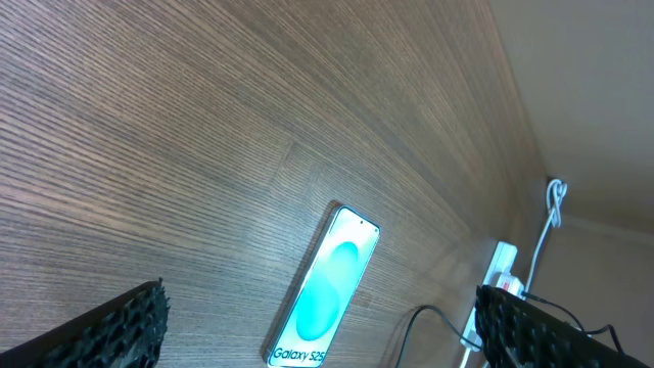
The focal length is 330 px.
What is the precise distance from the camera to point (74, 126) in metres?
0.155

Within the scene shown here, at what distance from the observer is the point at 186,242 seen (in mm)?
204

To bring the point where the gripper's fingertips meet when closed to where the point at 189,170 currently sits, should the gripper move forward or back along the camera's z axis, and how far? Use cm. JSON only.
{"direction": "forward", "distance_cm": 10.1}

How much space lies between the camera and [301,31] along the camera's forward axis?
231 mm

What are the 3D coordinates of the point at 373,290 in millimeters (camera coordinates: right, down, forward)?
(50, 115, 359)

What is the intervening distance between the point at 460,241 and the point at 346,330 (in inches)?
9.62

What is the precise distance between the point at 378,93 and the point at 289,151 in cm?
10.9

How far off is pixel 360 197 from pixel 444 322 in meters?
0.326

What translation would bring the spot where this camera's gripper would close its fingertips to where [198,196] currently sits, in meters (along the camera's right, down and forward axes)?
(-0.078, -0.026, 0.108)

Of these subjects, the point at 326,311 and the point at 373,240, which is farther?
the point at 373,240

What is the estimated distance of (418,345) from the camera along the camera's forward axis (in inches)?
18.48

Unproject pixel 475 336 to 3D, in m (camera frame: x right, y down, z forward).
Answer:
(0.270, 0.277, 0.599)

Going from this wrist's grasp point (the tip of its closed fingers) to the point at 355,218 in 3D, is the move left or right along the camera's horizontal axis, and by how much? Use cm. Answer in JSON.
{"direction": "right", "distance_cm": 2.6}

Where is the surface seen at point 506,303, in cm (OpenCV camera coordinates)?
(4.6, 3.0, 8.4)

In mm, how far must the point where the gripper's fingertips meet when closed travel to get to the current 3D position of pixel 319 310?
211

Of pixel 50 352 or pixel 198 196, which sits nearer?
pixel 50 352

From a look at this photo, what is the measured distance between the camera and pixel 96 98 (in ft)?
0.520

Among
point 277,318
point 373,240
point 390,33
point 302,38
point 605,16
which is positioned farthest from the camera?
point 605,16

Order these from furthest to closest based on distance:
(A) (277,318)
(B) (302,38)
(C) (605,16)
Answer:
(C) (605,16) > (A) (277,318) > (B) (302,38)

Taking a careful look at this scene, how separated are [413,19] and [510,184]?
0.410m

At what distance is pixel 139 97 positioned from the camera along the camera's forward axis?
0.560 feet

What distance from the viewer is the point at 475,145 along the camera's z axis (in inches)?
18.17

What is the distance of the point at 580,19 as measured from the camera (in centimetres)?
37.3

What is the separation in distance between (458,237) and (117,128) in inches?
17.67

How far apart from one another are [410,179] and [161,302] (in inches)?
12.01

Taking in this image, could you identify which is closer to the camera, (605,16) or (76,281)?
(76,281)

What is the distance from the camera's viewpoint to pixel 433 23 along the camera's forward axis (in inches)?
13.21
